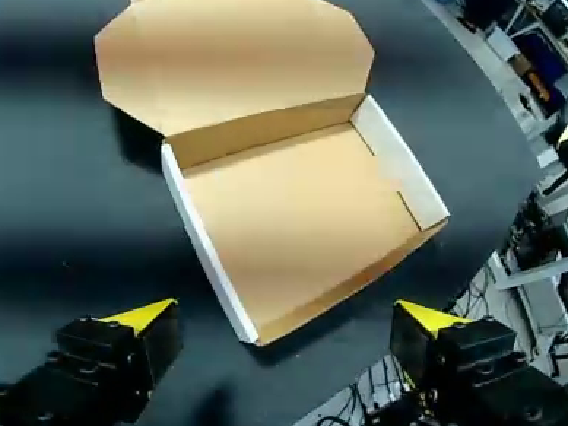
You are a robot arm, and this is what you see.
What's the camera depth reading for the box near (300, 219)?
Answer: roughly 24.3 centimeters
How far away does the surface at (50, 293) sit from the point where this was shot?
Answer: roughly 16.6 centimeters
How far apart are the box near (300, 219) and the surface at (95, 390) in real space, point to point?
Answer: roughly 20.2 centimeters
